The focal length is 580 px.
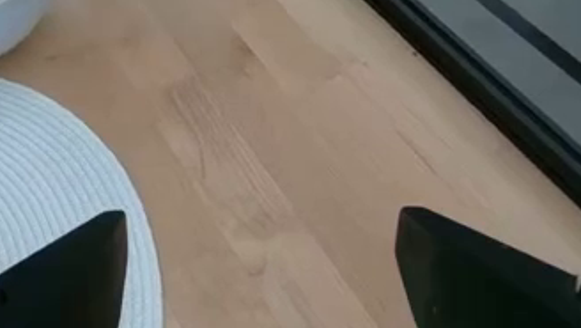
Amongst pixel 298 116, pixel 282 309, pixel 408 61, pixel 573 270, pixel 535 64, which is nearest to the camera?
pixel 282 309

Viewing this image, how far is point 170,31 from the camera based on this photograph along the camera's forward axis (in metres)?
0.42

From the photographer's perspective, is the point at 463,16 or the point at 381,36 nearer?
the point at 381,36

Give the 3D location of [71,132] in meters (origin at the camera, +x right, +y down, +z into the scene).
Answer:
(-0.143, -0.021, 0.358)

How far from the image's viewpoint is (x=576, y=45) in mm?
1750

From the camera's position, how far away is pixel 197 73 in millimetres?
403

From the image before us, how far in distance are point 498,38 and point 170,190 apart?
62.27 inches

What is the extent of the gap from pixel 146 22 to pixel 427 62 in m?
0.21

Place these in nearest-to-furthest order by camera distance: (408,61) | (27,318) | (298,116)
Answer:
(27,318) < (298,116) < (408,61)

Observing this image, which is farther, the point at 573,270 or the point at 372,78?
the point at 372,78

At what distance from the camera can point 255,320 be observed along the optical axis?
31.0cm

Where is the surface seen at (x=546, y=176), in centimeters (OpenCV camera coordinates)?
(15.9, 0.7, 39.0)

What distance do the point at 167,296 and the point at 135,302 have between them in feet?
0.06

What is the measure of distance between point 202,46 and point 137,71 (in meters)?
0.05

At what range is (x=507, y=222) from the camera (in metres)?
0.37

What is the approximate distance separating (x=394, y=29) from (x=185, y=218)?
22.8 cm

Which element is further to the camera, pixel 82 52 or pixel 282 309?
pixel 82 52

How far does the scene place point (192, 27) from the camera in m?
0.43

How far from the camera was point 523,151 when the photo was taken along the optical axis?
398 mm

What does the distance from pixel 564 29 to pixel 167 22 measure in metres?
1.65

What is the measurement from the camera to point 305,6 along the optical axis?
459 mm

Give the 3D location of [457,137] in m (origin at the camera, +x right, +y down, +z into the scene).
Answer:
(0.108, -0.018, 0.399)

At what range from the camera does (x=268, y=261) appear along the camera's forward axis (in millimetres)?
329
